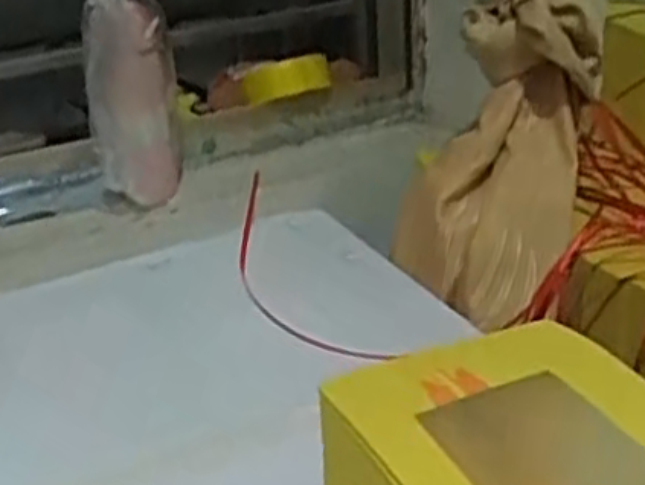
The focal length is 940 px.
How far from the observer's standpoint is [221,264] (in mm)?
1102

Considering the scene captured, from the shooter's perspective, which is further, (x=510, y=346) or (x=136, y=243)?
(x=136, y=243)

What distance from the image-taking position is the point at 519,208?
101.4 cm

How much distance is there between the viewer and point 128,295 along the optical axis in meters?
1.097

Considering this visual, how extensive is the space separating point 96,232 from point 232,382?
0.826 ft

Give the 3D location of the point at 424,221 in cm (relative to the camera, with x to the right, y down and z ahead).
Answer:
(11.8, -2.4, 109.1)

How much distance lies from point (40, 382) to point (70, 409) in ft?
0.160

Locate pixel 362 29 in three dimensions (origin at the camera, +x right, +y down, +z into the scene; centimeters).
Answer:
(5.9, -31.8, 142.0)

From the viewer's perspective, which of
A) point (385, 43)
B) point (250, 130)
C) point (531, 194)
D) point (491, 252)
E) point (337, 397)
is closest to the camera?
point (337, 397)

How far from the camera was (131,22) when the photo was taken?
1.040 metres

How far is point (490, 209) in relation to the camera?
3.360ft

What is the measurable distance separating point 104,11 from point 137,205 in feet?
0.805

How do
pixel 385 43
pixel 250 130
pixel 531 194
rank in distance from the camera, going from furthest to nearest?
1. pixel 385 43
2. pixel 250 130
3. pixel 531 194

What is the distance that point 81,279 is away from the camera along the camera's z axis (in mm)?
1090

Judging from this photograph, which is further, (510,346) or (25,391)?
(25,391)

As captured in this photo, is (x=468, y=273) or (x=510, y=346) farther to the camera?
(x=468, y=273)

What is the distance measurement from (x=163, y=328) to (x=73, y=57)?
1.111 ft

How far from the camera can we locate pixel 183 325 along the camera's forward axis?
107.5 cm

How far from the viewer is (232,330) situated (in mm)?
1040

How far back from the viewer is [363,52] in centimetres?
138.0

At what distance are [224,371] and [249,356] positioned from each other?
0.042 m

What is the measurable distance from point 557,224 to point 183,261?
430mm

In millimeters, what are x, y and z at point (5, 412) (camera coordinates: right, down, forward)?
(-380, 204, 1113)
